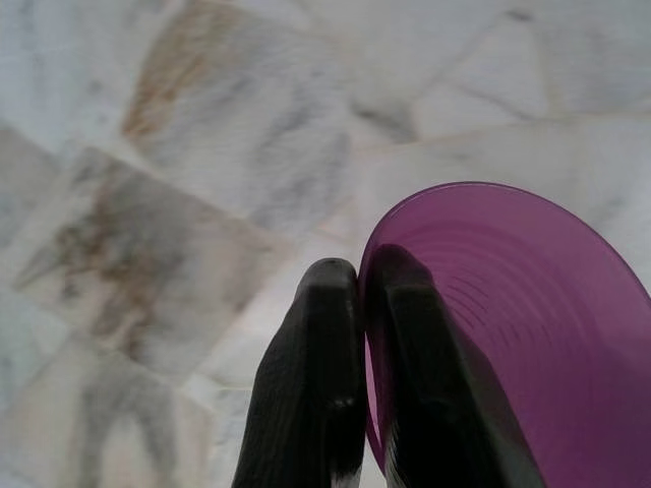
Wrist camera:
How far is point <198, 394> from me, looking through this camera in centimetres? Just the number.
78.3

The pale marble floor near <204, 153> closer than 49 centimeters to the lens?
nope

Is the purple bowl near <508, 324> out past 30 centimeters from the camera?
nope

